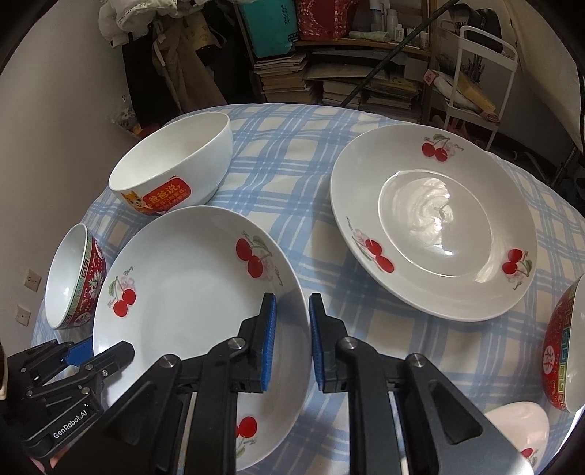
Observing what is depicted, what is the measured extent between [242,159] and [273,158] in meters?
0.037

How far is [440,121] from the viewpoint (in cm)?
68.9

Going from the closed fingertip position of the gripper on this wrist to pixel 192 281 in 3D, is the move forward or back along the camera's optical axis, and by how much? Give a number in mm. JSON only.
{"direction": "forward", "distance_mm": 30}

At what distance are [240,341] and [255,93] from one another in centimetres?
99.2

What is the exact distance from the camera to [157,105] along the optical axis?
683 millimetres

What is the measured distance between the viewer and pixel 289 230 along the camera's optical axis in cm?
16.2

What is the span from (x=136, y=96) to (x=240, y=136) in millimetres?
820

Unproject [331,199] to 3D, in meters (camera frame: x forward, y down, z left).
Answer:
(0.145, -0.028, -0.026)

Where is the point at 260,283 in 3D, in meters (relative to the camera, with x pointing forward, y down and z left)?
(0.137, 0.026, 0.019)

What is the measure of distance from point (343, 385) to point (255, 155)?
0.735 ft

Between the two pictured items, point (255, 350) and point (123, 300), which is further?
point (123, 300)

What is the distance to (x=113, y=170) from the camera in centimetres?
17.0

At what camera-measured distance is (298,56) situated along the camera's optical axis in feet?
2.050

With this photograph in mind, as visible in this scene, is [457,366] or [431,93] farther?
[431,93]

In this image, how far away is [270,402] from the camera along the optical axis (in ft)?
0.333

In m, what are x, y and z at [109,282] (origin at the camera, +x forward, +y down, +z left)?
(0.148, 0.035, 0.159)

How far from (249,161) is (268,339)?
192 millimetres

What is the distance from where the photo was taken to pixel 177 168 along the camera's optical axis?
14.2cm

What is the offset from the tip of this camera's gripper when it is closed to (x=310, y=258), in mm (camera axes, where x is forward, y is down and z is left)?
(20, -26, -11)

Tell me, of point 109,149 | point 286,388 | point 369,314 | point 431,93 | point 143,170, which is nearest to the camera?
point 286,388

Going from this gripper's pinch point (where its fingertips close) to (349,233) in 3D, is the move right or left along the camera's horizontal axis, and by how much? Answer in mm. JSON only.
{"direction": "right", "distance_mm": 34}

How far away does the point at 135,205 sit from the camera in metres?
0.153

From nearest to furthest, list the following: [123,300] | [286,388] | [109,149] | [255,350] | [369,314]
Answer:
[255,350] → [286,388] → [369,314] → [123,300] → [109,149]

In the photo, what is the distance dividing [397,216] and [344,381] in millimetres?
138

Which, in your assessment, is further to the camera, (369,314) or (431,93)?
(431,93)

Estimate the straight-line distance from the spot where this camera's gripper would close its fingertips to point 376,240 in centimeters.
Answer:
7.3

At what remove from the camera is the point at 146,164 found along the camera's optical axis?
0.689ft
